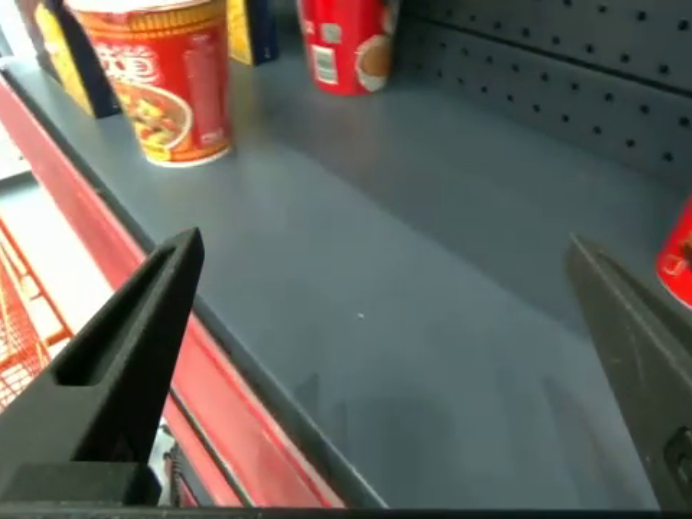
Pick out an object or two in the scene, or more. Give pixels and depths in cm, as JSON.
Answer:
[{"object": "grey shelf", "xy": [397, 289], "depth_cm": 25.7}, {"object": "noodle cup", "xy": [167, 72], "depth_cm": 29.4}]

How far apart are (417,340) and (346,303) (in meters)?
0.04

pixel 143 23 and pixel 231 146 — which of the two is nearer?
pixel 143 23

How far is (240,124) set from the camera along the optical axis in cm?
39.3

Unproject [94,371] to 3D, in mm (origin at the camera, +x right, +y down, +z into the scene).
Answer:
(-44, 20, 85)

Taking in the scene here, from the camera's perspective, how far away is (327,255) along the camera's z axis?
277 mm

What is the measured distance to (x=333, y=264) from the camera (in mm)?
272

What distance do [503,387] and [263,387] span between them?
0.354 feet

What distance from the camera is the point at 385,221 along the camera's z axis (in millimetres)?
298

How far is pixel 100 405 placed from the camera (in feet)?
0.24

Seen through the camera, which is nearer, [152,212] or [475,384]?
[475,384]

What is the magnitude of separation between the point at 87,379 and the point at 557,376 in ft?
0.65

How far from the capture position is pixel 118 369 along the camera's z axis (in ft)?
0.27

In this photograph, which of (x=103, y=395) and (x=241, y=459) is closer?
(x=103, y=395)

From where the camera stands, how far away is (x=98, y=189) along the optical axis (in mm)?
339

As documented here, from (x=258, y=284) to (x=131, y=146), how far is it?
0.627 ft

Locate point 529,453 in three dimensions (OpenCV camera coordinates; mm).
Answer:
(74, 78, 192)

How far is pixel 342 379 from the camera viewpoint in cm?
21.6
